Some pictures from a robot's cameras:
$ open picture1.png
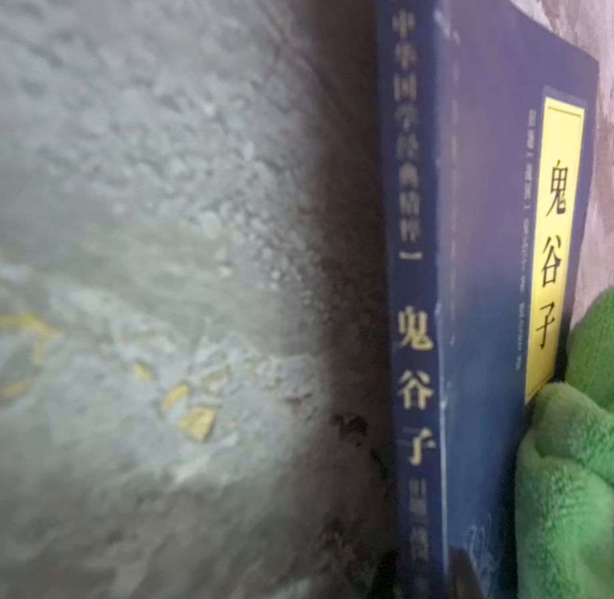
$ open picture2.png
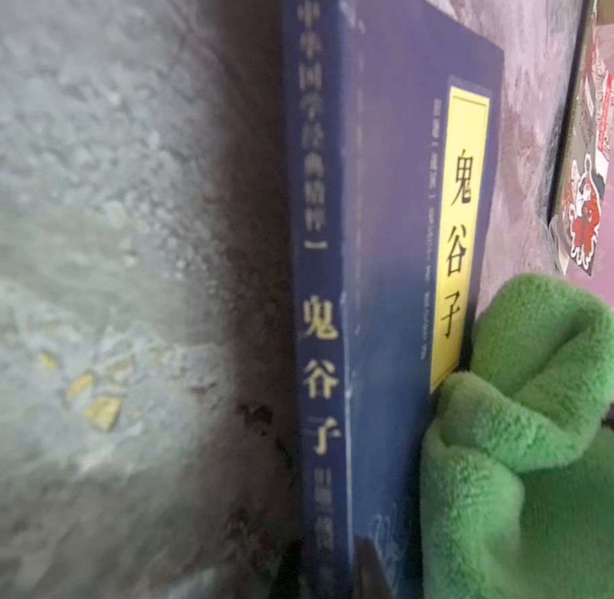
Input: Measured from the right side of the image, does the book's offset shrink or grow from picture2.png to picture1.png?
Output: shrink
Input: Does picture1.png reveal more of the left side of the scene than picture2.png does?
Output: yes
